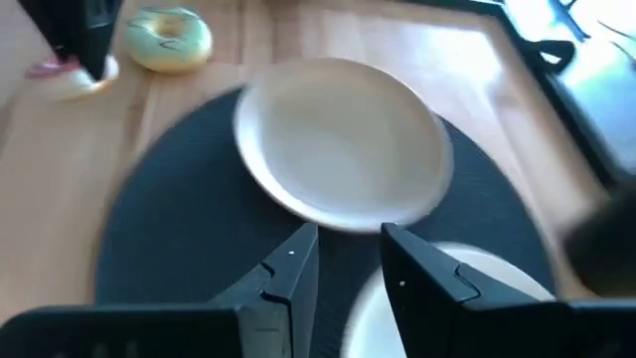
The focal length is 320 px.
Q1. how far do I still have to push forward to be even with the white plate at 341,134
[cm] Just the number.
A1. 22.7

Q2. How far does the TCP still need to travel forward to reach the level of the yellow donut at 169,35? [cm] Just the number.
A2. 26.0

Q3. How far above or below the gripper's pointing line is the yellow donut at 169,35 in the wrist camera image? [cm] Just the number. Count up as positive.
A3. +8.0

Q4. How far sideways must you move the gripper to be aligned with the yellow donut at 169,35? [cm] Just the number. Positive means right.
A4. -16.7

